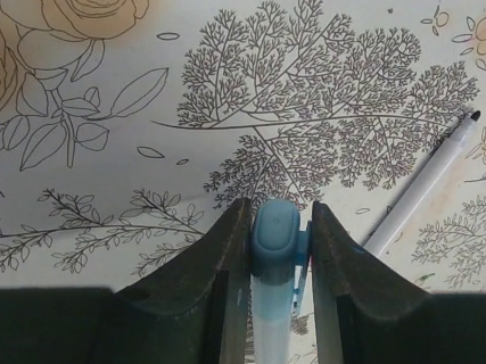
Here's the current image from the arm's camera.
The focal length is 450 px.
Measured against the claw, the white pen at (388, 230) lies right.
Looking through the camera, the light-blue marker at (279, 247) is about 13 cm away.
